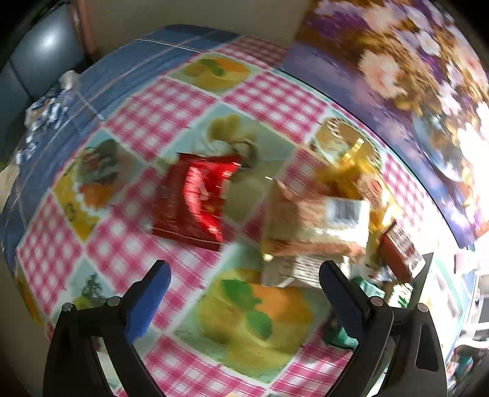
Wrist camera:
### If the centre marker had to be moved to sit on the green packet at (335, 335), should the marker go left or right?
right

### If the aim is to nudge the red foil sweet so it ends up further from the green packet at (335, 335), should the gripper contact the red foil sweet on its left or right side from the camera's perspective?
right

